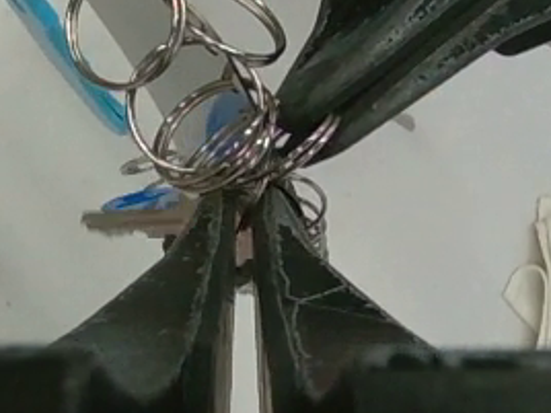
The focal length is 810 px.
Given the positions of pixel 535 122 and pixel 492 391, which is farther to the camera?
pixel 535 122

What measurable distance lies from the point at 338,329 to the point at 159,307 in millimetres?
21

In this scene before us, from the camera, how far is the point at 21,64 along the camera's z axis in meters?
0.39

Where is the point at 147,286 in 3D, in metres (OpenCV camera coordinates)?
(-0.016, 0.010, 0.098)

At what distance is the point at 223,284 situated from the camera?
10.0cm

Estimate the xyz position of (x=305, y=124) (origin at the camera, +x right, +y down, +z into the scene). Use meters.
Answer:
(0.005, -0.015, 0.142)

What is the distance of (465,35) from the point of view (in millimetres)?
137

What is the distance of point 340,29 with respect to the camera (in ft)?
0.50

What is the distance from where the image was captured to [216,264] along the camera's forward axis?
106 mm

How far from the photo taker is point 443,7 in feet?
0.44

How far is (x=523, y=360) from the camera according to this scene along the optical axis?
36mm

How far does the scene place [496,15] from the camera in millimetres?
136

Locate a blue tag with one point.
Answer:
(134, 202)

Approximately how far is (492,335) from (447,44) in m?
0.49

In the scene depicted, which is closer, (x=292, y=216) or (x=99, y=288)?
(x=292, y=216)

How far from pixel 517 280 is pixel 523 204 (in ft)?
0.18

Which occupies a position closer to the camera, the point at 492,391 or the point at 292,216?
the point at 492,391

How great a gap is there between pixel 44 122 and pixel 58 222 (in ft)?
0.17
